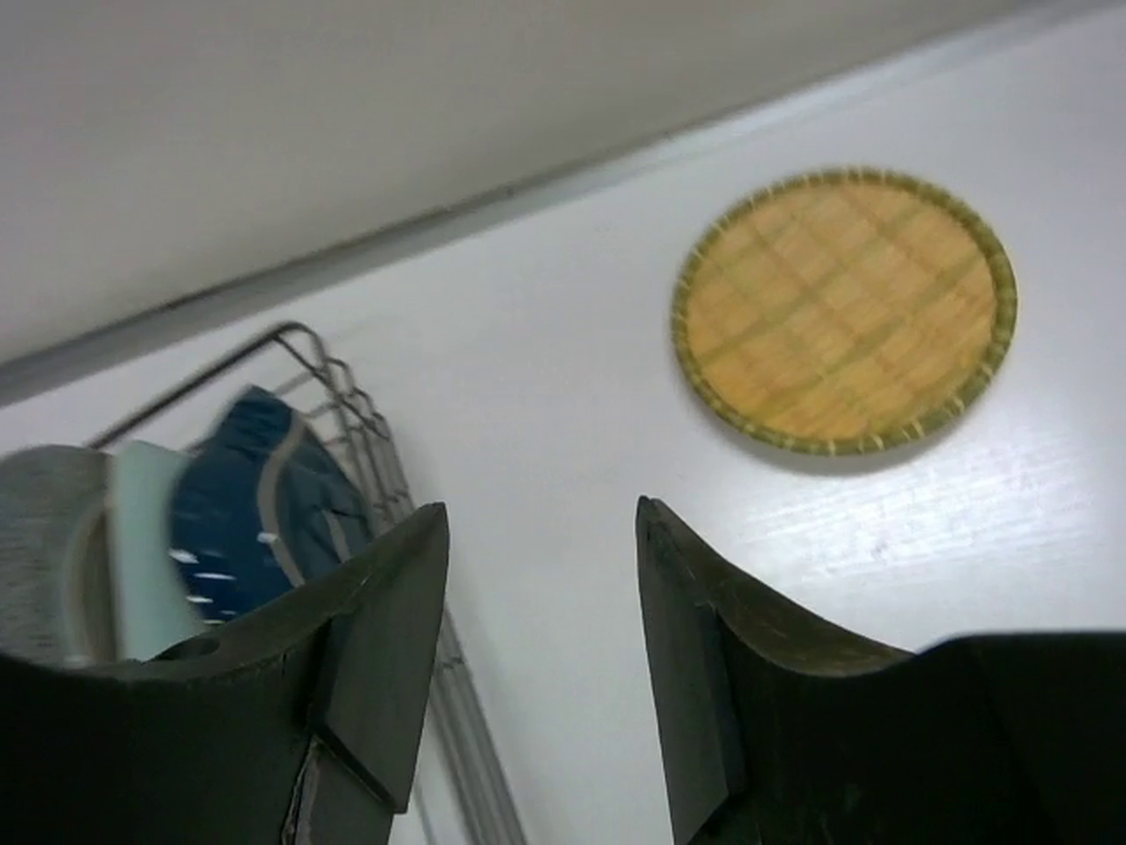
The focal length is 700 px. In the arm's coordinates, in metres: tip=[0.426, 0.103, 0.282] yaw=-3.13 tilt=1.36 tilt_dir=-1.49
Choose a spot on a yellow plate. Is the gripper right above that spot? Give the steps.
Yellow plate: pixel (845, 308)
Spot straight below the gripper: (724, 668)
Gap right in the picture ≈ 0.092 m
Gap up in the picture ≈ 0.185 m
Picture right, in the arm's axes = (cos(yaw), sin(yaw)) = (cos(-3.13), sin(-3.13)) = (-1.000, -0.012)
Picture up, in the arm's axes = (-sin(yaw), cos(yaw)) = (0.012, -1.000)
Move = gap right × picture right + gap up × picture up = 0.092 × (-1.000, -0.012) + 0.185 × (0.012, -1.000) = (-0.090, -0.186) m
Goal = tip + move = (0.426, 0.103) + (-0.090, -0.186) = (0.336, -0.083) m
Distance to move = √((-0.090)² + (-0.186)²) = 0.207 m
Lined up (within 0.02 m)? 0.207 ≥ 0.02, so no
